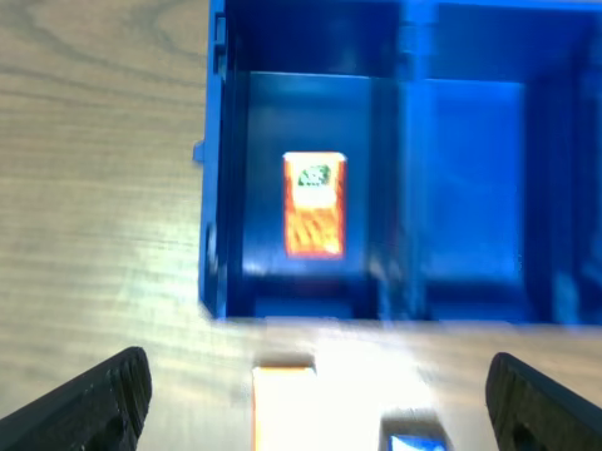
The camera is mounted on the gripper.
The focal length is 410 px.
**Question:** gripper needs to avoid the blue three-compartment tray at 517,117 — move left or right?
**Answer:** Left

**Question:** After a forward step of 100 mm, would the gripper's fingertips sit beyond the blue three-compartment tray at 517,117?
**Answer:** Nope

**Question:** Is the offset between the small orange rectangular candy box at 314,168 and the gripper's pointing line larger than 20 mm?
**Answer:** Nope

